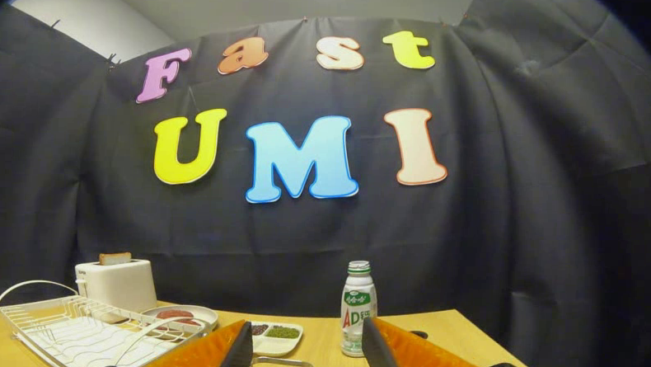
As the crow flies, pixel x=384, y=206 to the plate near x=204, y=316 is 607 millimeters.
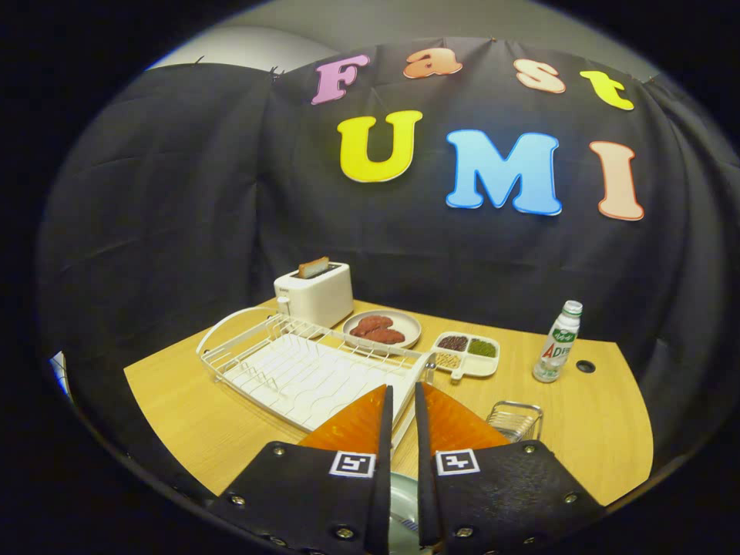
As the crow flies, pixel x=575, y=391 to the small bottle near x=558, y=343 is 141 millimeters.
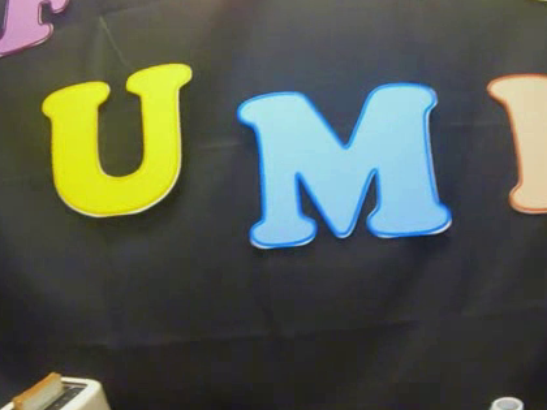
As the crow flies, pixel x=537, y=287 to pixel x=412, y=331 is 259 millimeters.
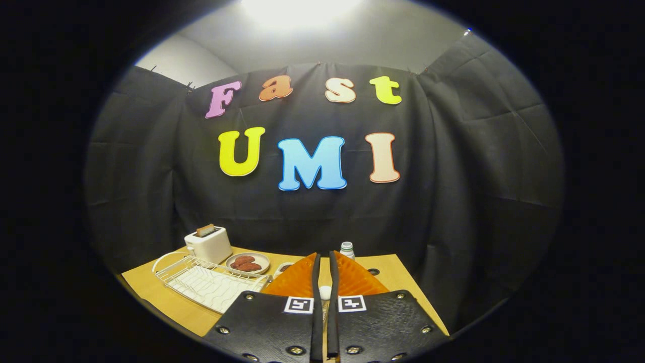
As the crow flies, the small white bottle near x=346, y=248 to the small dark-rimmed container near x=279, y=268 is 323 millimeters.
